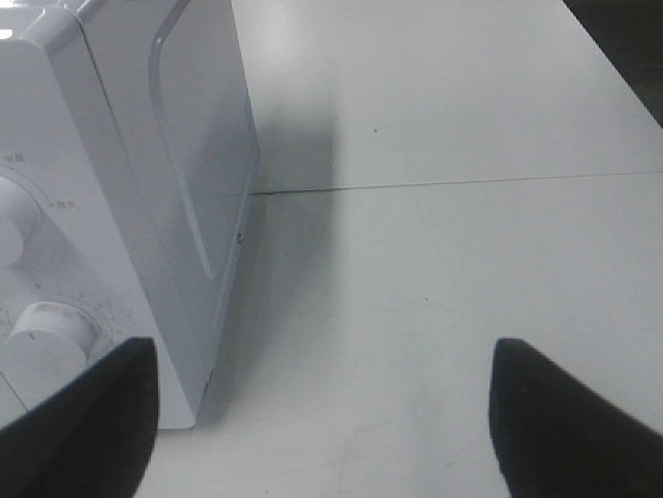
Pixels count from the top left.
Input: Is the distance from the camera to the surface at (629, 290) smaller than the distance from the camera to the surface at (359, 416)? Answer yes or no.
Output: No.
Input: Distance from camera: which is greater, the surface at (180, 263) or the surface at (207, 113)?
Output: The surface at (207, 113).
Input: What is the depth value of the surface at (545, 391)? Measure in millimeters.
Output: 98 millimetres.
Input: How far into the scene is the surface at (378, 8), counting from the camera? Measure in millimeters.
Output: 892 millimetres.
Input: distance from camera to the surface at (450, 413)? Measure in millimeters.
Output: 367 millimetres.
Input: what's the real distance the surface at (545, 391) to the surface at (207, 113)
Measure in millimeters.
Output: 333 millimetres.
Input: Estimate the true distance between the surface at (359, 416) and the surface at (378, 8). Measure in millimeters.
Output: 704 millimetres.
